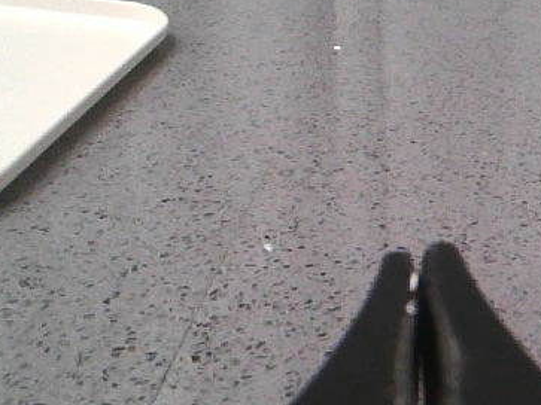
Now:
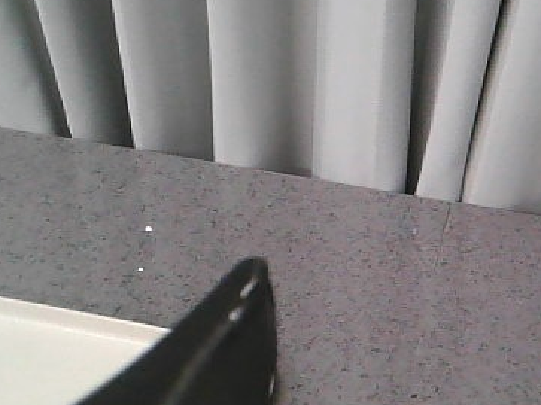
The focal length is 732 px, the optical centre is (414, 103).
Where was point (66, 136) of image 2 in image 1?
out of view
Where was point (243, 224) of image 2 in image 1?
out of view
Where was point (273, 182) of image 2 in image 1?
out of view
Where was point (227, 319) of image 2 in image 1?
on the gripper
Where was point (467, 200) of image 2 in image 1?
out of view
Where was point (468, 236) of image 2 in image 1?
out of view
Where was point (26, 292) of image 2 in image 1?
out of view
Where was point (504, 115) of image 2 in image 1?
out of view
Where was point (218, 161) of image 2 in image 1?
out of view
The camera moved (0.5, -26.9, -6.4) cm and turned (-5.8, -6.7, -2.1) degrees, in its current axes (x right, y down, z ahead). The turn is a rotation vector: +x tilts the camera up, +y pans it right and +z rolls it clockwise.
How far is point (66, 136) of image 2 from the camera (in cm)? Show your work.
Match in image 1: out of view, so can't triangulate
Depth by eye ≈ 73.1 cm
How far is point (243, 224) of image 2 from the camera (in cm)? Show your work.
Match in image 1: out of view, so can't triangulate
Depth by eye ≈ 62.8 cm
